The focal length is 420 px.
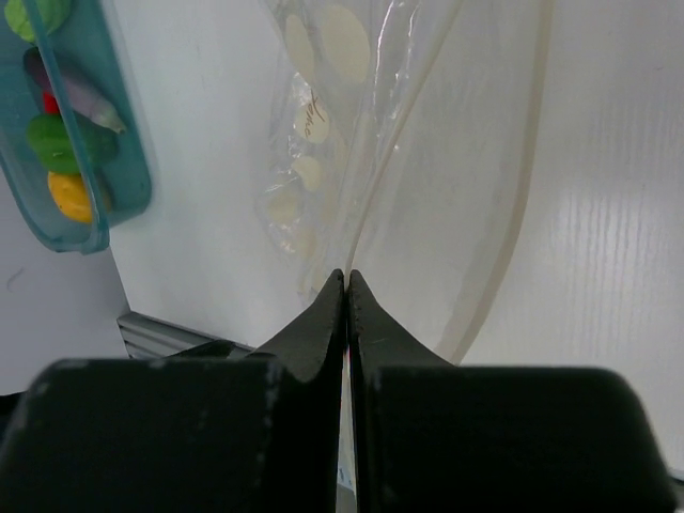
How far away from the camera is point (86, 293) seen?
0.676 metres

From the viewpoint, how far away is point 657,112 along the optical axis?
0.745 feet

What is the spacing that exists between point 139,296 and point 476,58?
0.590 metres

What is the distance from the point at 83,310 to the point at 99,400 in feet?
2.495

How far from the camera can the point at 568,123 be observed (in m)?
0.253

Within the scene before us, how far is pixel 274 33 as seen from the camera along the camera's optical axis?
14.11 inches

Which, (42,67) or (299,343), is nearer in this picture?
(299,343)

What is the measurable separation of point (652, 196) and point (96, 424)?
0.942ft

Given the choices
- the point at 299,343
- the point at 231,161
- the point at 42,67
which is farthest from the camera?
the point at 42,67

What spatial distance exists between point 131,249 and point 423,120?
1.619ft

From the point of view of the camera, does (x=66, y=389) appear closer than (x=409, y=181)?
Yes

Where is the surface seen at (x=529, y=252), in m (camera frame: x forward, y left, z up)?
(0.288, -0.130, -0.017)

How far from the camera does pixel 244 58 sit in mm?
386

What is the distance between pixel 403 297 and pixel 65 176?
1.547ft

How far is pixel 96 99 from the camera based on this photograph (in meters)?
0.509

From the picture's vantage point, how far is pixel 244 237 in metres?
0.455

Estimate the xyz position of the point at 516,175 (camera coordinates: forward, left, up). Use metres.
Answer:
(0.277, -0.115, 0.035)

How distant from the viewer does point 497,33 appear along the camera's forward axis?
0.259 meters

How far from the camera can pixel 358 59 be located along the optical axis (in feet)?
1.009

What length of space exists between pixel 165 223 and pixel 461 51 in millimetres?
418

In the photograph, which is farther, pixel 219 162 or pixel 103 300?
pixel 103 300

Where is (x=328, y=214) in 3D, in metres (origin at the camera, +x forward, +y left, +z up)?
(0.377, 0.012, 0.014)

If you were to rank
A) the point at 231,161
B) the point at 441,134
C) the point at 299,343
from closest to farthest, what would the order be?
the point at 299,343 < the point at 441,134 < the point at 231,161
